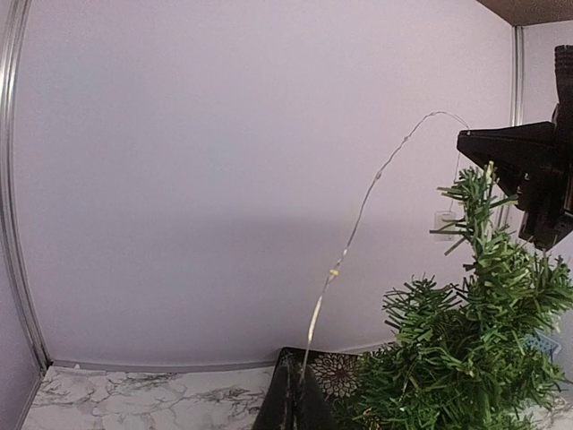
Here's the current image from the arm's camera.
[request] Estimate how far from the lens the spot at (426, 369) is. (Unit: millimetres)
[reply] The camera is 148 mm from the spot at (426, 369).
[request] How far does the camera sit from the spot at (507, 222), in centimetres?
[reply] The spot at (507, 222) sits about 74 cm away.
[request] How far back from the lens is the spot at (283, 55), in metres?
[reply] Maybe 0.49 m.
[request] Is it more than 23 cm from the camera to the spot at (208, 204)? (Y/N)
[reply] Y.
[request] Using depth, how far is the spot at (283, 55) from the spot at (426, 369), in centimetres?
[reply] Looks like 52 cm.
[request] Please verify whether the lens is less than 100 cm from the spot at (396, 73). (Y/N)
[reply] Y.
